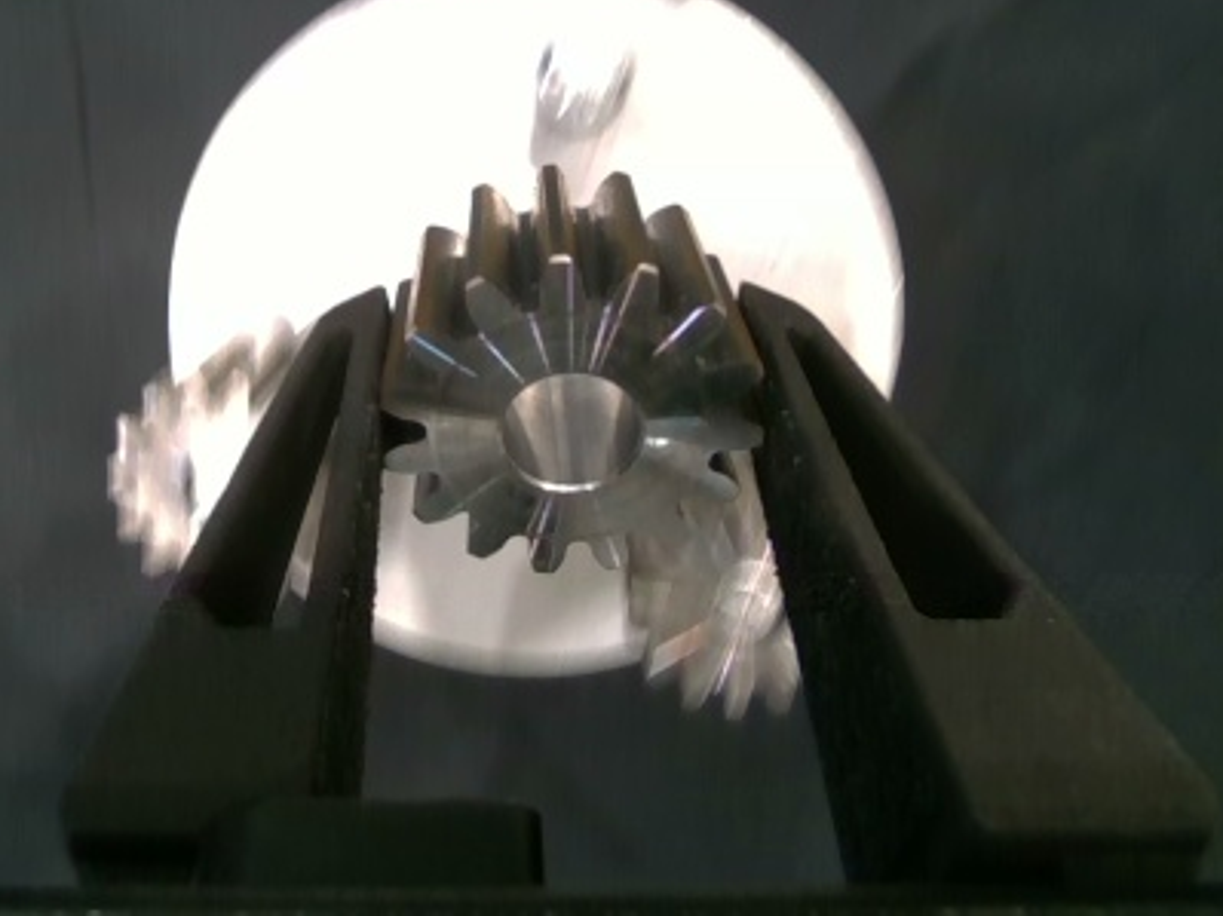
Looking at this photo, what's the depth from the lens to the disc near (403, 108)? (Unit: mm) I'd say 179 mm.
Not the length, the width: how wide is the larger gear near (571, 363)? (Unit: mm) roughly 39 mm
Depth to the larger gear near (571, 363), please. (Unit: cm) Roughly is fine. Estimated at 10 cm.
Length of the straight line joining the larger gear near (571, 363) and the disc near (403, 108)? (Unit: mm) Straight line: 91 mm.
